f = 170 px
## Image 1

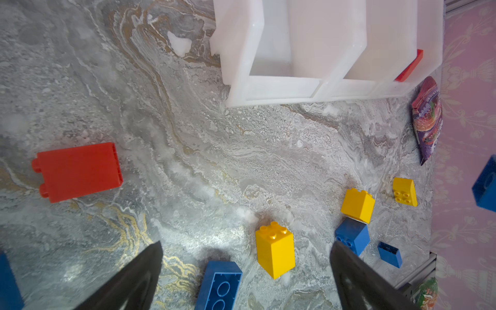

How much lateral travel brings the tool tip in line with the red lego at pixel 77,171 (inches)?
left: 4.5 inches

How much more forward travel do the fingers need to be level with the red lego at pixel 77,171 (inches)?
approx. 1.6 inches

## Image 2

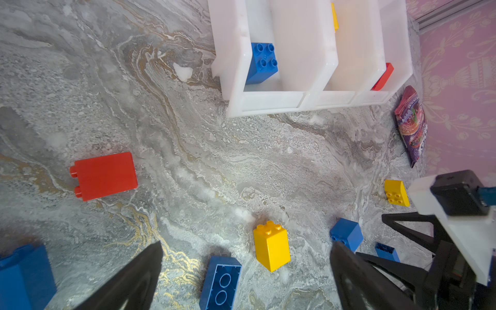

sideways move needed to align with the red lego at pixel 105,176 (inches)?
left: 4.7 inches

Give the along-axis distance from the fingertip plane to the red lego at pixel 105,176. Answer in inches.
approx. 2.5 inches

